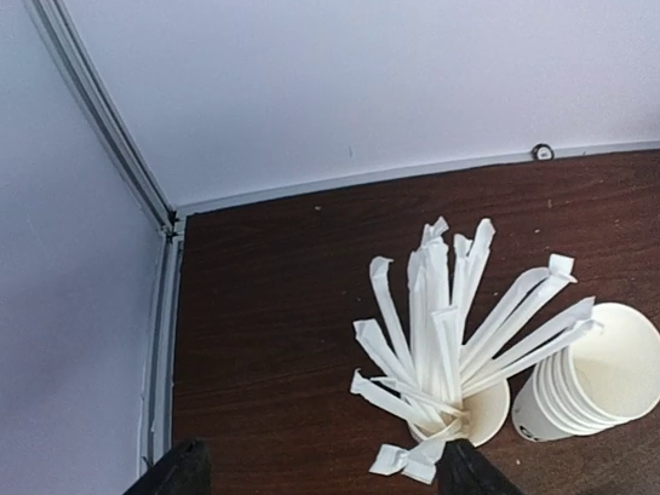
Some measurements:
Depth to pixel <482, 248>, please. About 10.2 inches from the camera.
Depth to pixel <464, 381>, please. About 12.0 inches from the camera.
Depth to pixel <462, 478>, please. About 3.2 inches from the camera.
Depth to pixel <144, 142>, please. About 20.7 inches from the camera.
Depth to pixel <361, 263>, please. About 20.2 inches from the camera.
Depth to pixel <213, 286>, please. About 20.4 inches from the camera.
